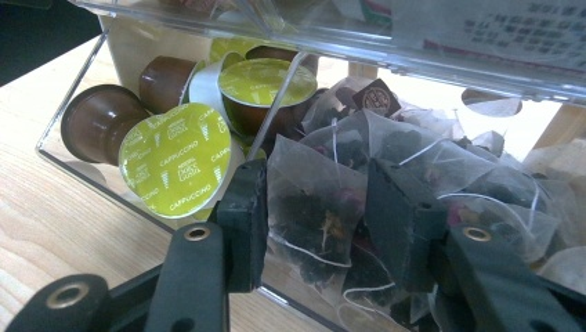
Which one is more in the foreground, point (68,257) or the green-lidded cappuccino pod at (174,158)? The green-lidded cappuccino pod at (174,158).
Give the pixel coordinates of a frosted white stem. I don't see the frosted white stem anywhere in the frame.
